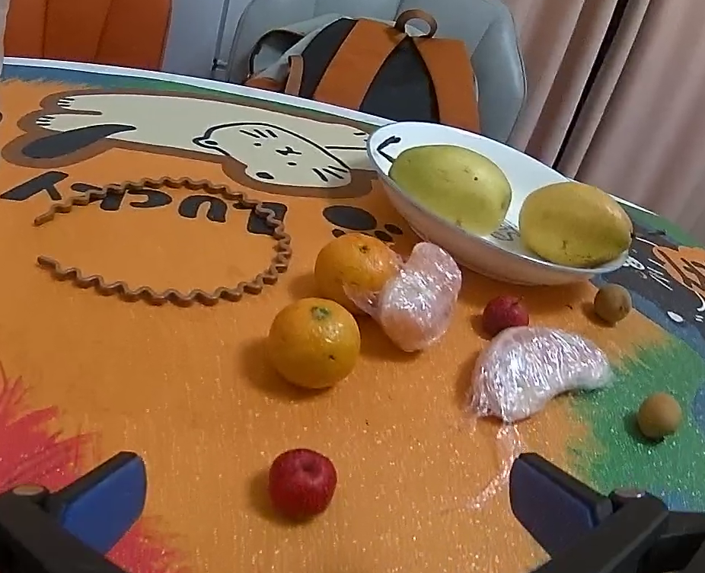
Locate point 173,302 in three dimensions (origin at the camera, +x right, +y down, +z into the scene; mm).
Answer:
(-87, 7, 266)

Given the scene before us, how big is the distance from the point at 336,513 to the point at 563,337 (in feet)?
0.55

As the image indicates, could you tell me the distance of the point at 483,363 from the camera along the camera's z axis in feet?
0.87

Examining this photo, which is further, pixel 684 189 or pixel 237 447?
pixel 684 189

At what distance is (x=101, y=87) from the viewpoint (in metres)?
0.47

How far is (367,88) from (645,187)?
1.42 m

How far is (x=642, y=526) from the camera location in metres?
0.08

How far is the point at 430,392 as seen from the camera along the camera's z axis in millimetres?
264

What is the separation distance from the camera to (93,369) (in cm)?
21.8

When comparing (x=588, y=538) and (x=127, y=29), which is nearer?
(x=588, y=538)

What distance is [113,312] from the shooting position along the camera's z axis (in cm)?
24.7

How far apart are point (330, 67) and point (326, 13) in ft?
0.55

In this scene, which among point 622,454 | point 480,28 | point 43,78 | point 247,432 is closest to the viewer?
point 247,432

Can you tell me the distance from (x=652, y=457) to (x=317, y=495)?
0.20 meters

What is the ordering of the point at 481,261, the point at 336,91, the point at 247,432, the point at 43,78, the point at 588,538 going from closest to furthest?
1. the point at 588,538
2. the point at 247,432
3. the point at 481,261
4. the point at 43,78
5. the point at 336,91

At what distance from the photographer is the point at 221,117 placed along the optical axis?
18.44 inches

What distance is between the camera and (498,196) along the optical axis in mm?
348

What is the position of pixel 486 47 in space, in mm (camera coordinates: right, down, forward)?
(221, -394, 856)

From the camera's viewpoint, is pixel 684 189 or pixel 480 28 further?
pixel 684 189

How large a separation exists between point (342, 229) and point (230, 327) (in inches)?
5.00

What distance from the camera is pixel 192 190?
0.35 m

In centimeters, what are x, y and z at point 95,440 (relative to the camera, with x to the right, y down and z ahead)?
(-9.6, 5.7, 19.1)

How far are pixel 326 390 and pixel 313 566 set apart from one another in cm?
8.6
